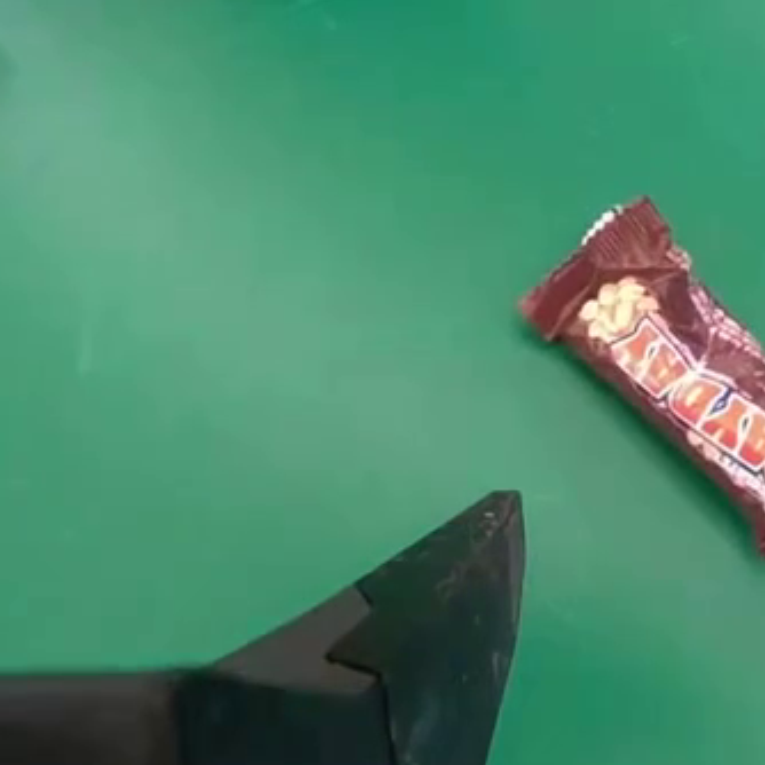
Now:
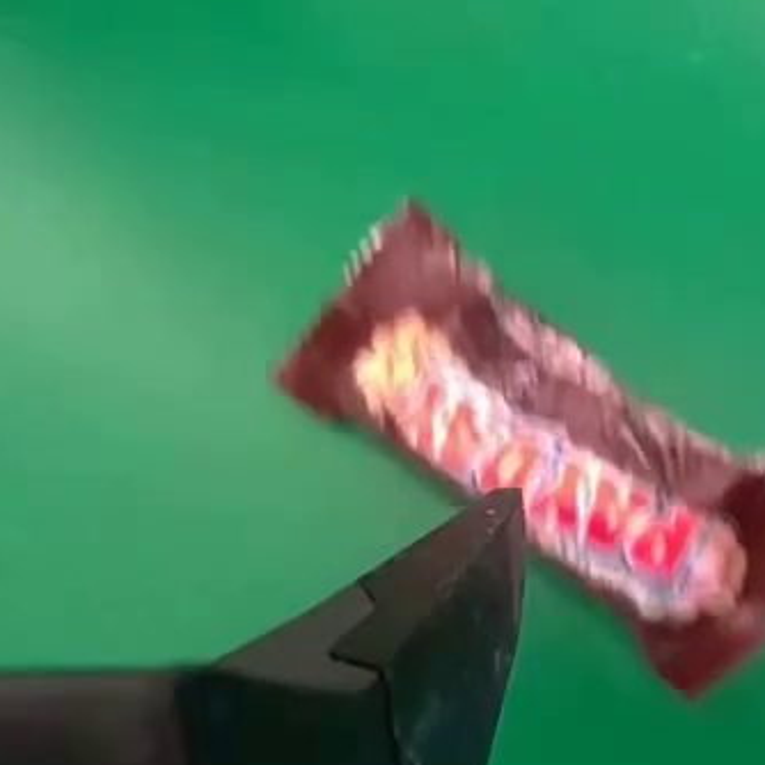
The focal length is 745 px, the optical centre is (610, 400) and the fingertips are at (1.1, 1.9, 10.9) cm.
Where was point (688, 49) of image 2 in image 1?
out of view
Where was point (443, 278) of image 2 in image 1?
[656, 257]
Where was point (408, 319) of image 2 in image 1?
[628, 283]
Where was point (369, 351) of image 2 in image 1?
[596, 302]
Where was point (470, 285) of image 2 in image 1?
[675, 265]
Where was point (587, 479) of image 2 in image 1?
[746, 414]
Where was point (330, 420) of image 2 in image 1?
[560, 349]
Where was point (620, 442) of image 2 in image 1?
out of view
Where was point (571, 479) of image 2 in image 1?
[735, 412]
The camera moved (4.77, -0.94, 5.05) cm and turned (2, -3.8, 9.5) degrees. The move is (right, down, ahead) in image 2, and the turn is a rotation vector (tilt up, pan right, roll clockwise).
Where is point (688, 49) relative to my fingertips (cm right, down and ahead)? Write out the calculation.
Match in image 1: out of view, so can't triangulate
Depth ≈ 18.4 cm
Right of the camera = (x − centre x) × depth ÷ focal length = (688 − 610) × 18.4 ÷ 745 = 1.9 cm
Down from the camera = (y − centre y) × depth ÷ focal length = (49 − 400) × 18.4 ÷ 745 = -8.7 cm
Offset = (right, down, depth) − fingertips = (1.9, -8.7, 18.4) − (1.1, 1.9, 10.9) = (0.8, -10.6, 7.5) cm
Between the fingers? no
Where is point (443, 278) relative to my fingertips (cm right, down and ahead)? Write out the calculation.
Match in image 1: (656, 257)
Lens distortion: small
Corrected for the turn = (656, 257) rotated by (-2, 3.8, -9.5) degrees = (683, 273)
Shift in x = 683 − 443 = 240 px
Pixels from centre = 683 − 610 = 73 px
Depth = (focal length × move right − pixels from centre × move ahead) ÷ shift = (745 × 4.77 − 73 × 5.05) ÷ 240 = (3553.65 − 368.65) ÷ 240 = 3185 ÷ 240 = 13.3 cm
Right of the camera = (x − centre x) × depth ÷ focal length = (443 − 610) × 13.3 ÷ 745 = -3.0 cm
Down from the camera = (y − centre y) × depth ÷ focal length = (278 − 400) × 13.3 ÷ 745 = -2.2 cm
Offset = (right, down, depth) − fingertips = (-3.0, -2.2, 13.3) − (1.1, 1.9, 10.9) = (-4.1, -4.1, 2.4) cm
Between the fingers? no
